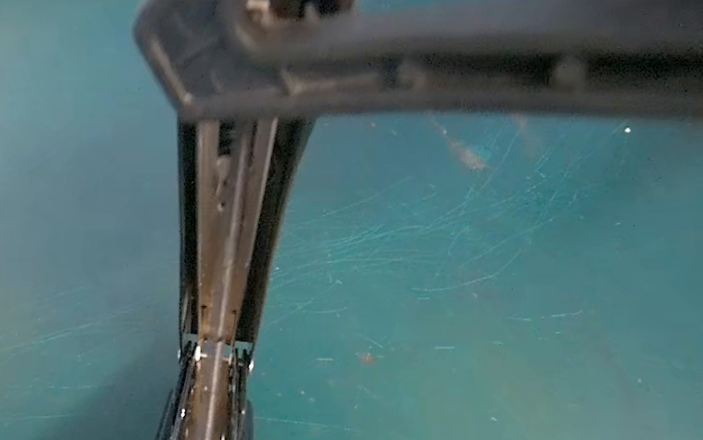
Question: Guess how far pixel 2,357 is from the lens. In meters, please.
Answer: 0.181m or so.

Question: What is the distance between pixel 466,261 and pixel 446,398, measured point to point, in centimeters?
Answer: 6.7cm

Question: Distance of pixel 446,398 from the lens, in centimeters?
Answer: I'd estimate 23.7cm.

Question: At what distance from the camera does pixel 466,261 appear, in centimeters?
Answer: The depth is 28.4cm.

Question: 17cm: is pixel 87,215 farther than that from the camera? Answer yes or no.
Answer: Yes.

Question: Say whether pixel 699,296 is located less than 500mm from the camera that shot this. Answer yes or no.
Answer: Yes.

